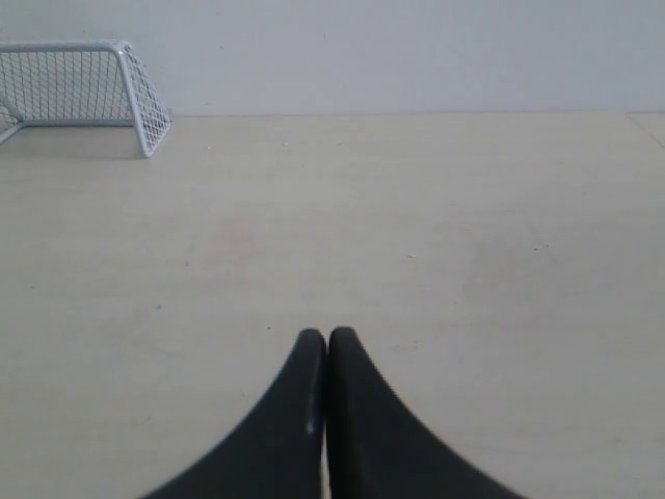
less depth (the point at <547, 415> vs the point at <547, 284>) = point at <547, 415>
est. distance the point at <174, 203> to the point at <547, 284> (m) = 0.344
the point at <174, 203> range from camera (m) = 0.503
